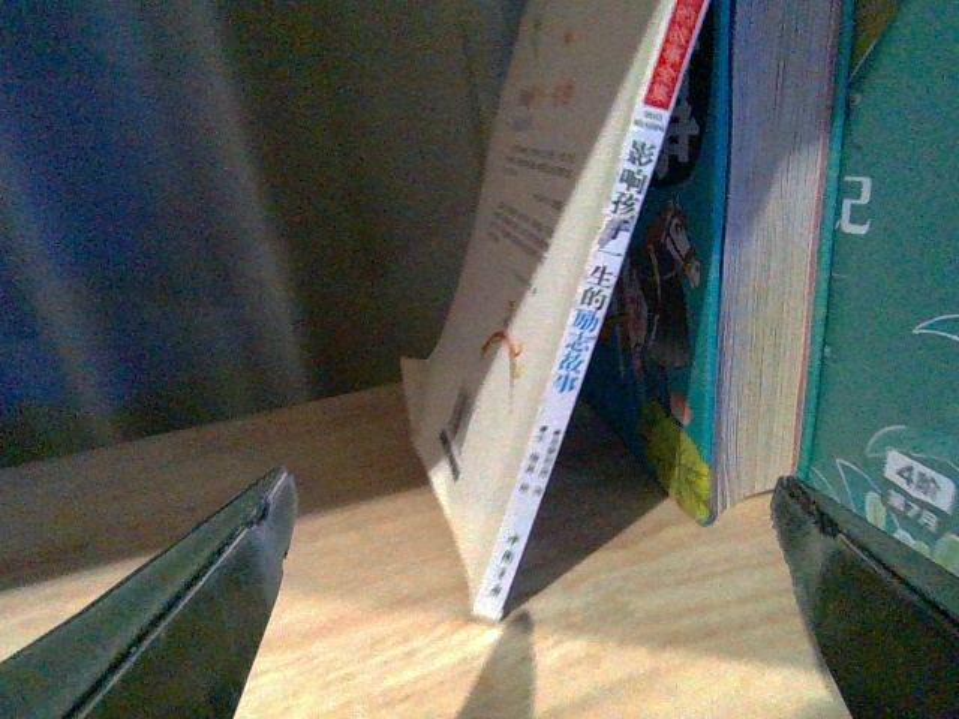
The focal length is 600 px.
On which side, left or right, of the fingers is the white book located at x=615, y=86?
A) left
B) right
B) right
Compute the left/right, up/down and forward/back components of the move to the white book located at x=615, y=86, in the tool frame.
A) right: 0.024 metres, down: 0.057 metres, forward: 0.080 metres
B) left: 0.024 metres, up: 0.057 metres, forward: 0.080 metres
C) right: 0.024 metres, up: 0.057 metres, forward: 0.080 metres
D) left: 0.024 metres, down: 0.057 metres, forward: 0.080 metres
C) right: 0.024 metres, up: 0.057 metres, forward: 0.080 metres
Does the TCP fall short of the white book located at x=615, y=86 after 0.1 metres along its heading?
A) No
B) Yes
A) No
